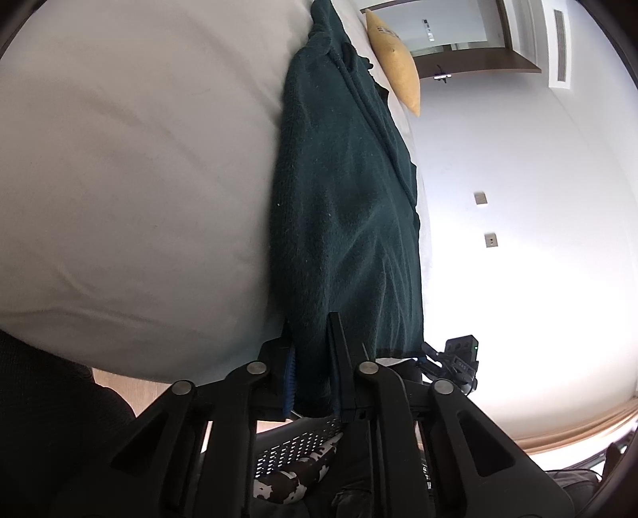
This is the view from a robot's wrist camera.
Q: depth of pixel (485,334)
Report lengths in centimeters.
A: approx. 136.3 centimeters
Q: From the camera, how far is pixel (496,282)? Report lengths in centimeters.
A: approx. 137.5 centimeters
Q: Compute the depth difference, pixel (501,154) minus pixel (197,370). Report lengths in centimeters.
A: approx. 138.9 centimeters
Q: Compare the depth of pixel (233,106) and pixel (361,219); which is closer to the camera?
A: pixel (233,106)
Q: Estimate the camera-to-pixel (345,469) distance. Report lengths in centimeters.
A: approx. 32.5 centimeters
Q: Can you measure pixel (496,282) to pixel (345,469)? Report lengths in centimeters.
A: approx. 162.2 centimeters
